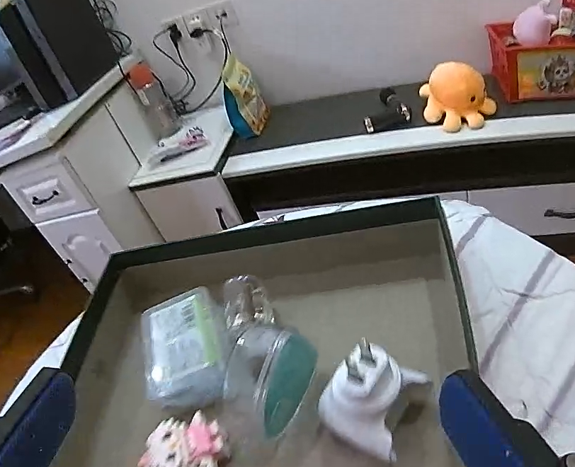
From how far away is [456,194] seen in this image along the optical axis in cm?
106.1

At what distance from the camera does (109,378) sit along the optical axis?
12.72 inches

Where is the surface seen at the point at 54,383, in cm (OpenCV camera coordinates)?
(-5.6, 3.6, 9.1)

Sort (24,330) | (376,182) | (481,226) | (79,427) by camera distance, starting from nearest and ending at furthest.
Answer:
(79,427)
(481,226)
(376,182)
(24,330)

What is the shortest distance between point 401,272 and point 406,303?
2.9 centimetres

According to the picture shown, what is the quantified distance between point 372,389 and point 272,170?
0.95m

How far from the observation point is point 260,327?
10.08 inches

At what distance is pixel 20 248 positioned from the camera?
207.6cm

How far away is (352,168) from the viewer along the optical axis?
1.10m

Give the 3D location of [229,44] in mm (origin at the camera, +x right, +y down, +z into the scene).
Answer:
(-175, -598, 1278)

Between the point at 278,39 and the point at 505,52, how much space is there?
0.67 meters

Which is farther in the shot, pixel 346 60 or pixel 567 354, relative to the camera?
pixel 346 60

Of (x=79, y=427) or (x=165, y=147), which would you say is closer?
(x=79, y=427)

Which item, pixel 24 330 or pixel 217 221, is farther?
pixel 24 330

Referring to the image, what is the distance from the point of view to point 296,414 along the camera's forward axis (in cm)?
26.3

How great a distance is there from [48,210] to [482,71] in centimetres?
136.6

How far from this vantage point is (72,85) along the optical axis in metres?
1.09

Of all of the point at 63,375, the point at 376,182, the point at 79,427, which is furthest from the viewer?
the point at 376,182

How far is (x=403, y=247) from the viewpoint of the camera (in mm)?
324

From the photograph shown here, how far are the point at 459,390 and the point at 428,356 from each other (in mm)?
181

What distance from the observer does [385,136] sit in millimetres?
1055

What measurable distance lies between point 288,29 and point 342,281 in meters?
1.10

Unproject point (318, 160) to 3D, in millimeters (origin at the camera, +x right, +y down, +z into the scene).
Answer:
(77, -182, 1077)
